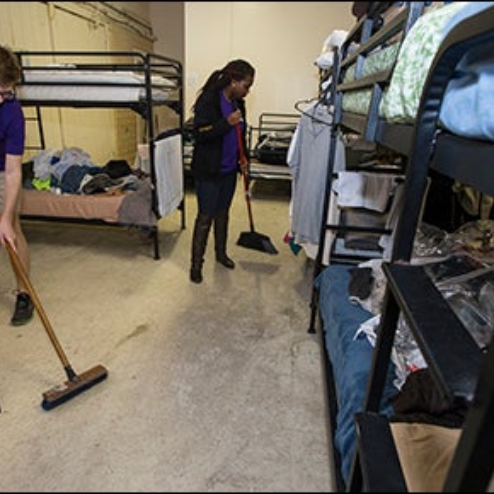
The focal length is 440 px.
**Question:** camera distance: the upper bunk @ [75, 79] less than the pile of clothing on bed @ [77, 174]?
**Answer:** Yes.

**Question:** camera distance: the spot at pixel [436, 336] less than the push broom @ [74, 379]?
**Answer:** Yes.

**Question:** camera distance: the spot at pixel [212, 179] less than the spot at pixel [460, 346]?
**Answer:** No.

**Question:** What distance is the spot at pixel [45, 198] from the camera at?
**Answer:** 3.57 m.

